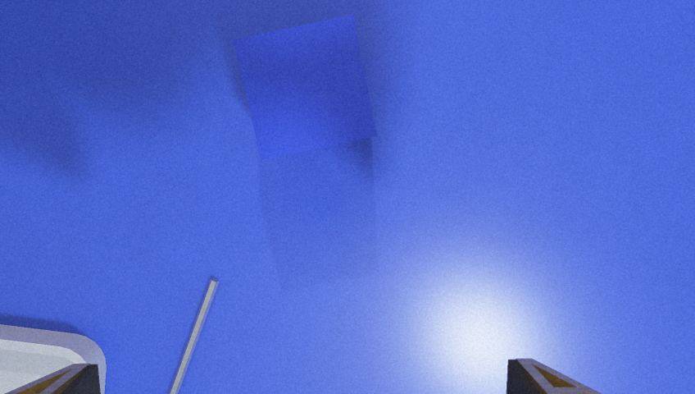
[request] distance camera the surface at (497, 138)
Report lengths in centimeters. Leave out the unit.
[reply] 20.5
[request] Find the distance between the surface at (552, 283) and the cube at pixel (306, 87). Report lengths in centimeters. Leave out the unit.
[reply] 13.4
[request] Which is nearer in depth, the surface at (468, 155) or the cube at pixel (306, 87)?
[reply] cube at pixel (306, 87)
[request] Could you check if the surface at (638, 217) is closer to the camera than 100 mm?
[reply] no
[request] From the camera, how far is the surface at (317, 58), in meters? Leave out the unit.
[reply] 0.163
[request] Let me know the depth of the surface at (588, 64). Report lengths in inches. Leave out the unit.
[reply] 7.9
